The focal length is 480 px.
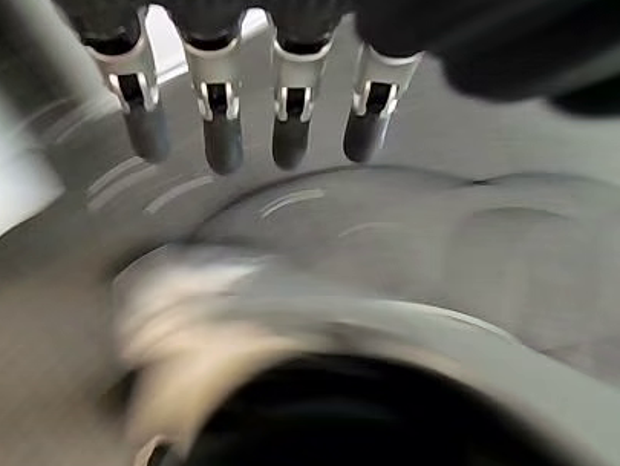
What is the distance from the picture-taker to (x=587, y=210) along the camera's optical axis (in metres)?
0.676

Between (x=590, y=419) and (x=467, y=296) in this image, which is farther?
(x=467, y=296)

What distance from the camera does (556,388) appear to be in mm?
215

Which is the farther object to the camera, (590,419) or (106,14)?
(590,419)

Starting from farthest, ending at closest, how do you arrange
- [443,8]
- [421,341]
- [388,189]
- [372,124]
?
[388,189]
[421,341]
[372,124]
[443,8]

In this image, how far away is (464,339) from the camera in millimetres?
250

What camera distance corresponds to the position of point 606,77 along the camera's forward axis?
0.066 metres

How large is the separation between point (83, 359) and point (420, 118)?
534mm

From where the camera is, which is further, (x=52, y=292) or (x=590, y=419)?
(x=52, y=292)

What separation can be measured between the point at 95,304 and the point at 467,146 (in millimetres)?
523

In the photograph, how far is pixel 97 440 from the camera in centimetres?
61.3

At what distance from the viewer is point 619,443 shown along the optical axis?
0.624 ft

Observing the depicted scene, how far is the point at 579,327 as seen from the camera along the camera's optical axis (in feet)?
2.300

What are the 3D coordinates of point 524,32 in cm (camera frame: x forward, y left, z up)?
(6.3, -2.7, 2.5)

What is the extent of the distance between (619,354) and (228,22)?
80.7 centimetres

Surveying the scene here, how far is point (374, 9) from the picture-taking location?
0.068m

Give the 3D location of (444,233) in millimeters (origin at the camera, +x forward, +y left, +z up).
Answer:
(666, -183, -2)

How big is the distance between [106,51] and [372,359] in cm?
19.4

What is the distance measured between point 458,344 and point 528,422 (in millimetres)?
53

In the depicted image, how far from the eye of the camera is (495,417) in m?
0.204

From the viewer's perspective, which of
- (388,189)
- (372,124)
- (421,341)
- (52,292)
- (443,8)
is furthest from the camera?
(388,189)

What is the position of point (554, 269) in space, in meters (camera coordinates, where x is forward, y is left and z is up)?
(0.685, -0.339, -0.051)

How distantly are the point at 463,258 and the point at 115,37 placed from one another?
63.4cm
